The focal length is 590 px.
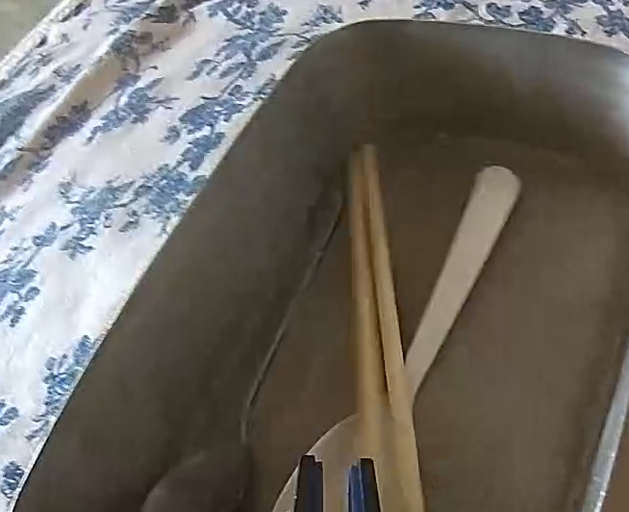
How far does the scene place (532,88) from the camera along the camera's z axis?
0.617ft

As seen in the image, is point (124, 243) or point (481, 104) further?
point (124, 243)

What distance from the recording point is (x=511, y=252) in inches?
7.45

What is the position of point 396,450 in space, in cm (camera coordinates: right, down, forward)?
(2.2, 5.1, 15.0)

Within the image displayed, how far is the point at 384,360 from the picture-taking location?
171mm

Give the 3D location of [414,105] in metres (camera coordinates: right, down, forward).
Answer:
(0.037, -0.058, 0.219)

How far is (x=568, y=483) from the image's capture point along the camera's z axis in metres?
0.141

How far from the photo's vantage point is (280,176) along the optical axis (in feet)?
0.646

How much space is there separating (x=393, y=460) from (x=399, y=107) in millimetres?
133

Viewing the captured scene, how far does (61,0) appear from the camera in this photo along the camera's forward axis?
1.619 feet

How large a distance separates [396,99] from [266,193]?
0.218ft

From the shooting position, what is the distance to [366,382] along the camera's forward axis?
166 millimetres

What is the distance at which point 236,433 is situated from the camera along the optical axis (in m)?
0.177

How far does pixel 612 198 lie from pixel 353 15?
0.181 metres

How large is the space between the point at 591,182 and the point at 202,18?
0.881 feet

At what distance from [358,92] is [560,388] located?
0.126m

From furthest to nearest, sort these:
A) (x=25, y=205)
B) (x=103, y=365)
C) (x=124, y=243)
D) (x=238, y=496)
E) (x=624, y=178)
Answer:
1. (x=25, y=205)
2. (x=124, y=243)
3. (x=624, y=178)
4. (x=238, y=496)
5. (x=103, y=365)

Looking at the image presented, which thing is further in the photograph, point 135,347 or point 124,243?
point 124,243

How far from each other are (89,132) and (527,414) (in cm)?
27.0

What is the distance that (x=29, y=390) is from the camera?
21.3 centimetres

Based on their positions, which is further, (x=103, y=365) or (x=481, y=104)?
(x=481, y=104)

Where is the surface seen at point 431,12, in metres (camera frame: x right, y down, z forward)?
(0.060, -0.129, 0.291)

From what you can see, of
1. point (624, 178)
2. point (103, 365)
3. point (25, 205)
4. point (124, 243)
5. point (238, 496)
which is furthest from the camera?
point (25, 205)
